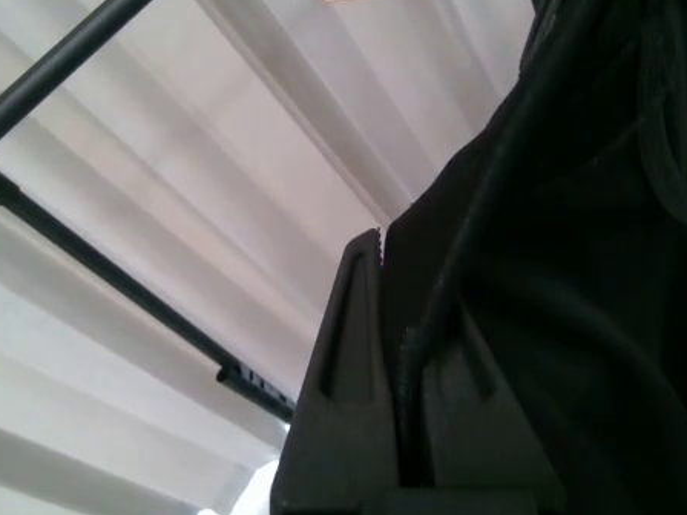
Comparing pixel x=209, y=123 and pixel x=279, y=281, the more distant object is pixel x=279, y=281.
The distance between the lens and pixel x=407, y=25 is 110.1 cm.
The distance between the lens and pixel x=233, y=439 is 121.6 cm.
The camera depth at pixel x=111, y=393 is 101.7 cm.
The distance from the camera to pixel x=374, y=177 is 121.2 cm.
Along the camera's viewing axis, pixel x=437, y=97 is 122.0 cm out.
